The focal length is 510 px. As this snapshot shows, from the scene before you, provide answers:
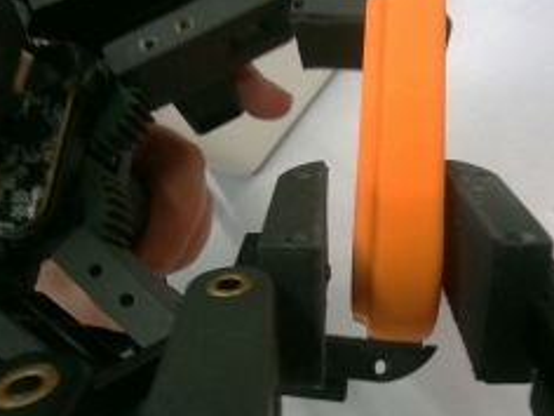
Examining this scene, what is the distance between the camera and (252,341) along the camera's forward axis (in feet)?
0.207

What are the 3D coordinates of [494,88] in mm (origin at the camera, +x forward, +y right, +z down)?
(263, 117, -65)

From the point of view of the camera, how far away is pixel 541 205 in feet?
0.741

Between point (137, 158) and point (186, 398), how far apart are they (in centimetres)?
13.8

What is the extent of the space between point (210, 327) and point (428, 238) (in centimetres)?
3.9

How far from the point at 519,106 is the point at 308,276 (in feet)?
0.714

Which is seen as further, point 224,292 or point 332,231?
point 332,231

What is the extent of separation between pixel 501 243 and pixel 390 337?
41 mm

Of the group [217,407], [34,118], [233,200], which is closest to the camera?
[217,407]

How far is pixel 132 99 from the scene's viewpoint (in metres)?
0.136

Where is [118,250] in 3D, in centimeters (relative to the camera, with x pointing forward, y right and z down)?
(12.7, -3.7, 1.0)

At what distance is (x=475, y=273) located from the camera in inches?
3.00

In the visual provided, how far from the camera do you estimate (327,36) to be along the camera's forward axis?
133 mm

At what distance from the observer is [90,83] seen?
134 millimetres

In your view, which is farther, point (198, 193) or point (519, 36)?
point (519, 36)

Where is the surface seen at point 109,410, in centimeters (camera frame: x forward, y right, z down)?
(7.0, -2.2, 2.7)

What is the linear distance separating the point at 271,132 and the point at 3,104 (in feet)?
0.737

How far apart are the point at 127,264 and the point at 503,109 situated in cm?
21.3

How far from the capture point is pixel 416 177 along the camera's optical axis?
8.4 cm

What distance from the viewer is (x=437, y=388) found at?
23.1 centimetres

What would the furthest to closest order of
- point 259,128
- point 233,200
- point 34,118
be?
point 233,200 > point 259,128 > point 34,118

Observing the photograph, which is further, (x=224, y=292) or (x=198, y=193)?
(x=198, y=193)

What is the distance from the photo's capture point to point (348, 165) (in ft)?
1.026
